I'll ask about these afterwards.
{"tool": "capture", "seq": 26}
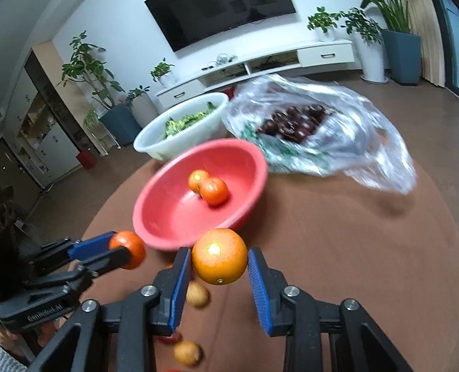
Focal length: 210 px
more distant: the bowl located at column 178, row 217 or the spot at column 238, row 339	the bowl located at column 178, row 217
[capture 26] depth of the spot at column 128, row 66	204.9cm
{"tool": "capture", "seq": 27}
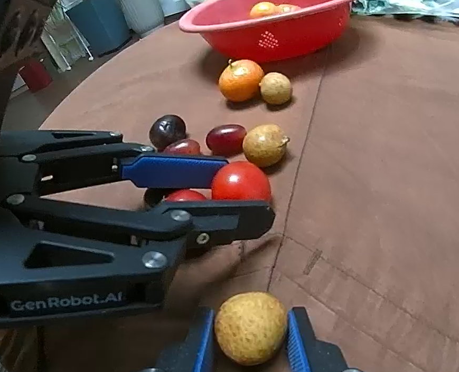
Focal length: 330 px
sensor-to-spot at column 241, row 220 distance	14.1cm
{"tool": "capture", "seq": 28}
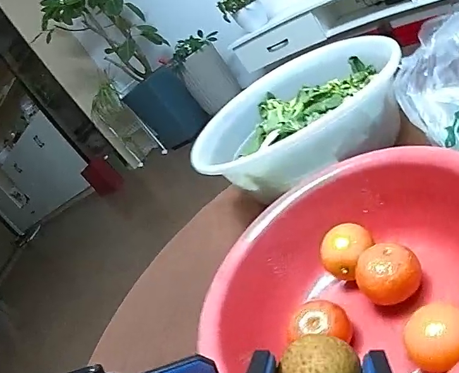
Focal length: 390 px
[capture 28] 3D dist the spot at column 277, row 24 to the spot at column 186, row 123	98.7cm
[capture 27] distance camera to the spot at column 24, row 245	7.8cm
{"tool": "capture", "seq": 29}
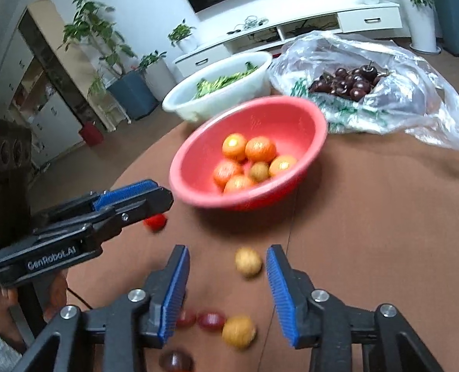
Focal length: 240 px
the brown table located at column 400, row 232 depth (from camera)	17.4cm
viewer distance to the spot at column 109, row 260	31.7cm
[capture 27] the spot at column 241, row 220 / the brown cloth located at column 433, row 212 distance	9.8cm
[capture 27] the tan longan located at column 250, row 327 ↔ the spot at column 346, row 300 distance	5.0cm
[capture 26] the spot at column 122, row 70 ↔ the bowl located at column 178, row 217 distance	270.3cm
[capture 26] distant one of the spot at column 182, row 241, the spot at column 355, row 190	the spot at column 355, row 190
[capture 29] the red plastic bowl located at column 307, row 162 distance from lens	20.2cm
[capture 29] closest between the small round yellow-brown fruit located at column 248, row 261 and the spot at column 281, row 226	the small round yellow-brown fruit located at column 248, row 261
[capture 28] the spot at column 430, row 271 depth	21.6cm
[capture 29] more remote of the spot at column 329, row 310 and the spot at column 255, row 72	the spot at column 255, row 72
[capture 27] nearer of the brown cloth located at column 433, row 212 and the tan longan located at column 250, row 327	the tan longan
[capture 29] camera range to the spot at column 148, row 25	204.0cm
